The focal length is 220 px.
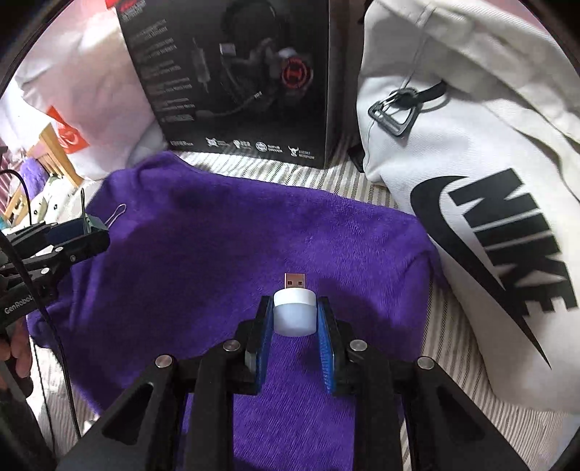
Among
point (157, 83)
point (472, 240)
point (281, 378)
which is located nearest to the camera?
point (472, 240)

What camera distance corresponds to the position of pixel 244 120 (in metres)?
0.185

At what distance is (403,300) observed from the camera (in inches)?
4.67

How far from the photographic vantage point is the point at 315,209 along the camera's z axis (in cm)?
15.1

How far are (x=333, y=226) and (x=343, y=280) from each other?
1.51 inches

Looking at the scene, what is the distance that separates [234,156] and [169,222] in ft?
0.340

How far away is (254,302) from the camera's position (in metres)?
0.147

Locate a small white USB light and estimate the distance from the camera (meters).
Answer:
(293,313), 0.110 meters

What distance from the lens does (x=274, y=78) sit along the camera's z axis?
5.42 inches

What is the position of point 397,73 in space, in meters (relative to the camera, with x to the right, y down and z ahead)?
(0.072, -0.121, 0.109)

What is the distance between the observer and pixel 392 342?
0.371 feet

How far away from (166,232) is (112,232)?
0.084 metres

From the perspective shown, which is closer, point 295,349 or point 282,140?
point 295,349

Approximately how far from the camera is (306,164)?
0.214m

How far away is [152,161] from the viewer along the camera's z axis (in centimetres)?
18.3

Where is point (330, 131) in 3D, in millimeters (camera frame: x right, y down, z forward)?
(32, -104, 182)

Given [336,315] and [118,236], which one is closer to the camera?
[336,315]

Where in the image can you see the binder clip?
(94,222)

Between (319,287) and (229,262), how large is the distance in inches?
2.73

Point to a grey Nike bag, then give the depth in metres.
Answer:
(482,202), 0.083 metres

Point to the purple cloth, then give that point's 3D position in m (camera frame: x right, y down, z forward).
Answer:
[217, 253], at (-0.061, 0.006, 0.166)
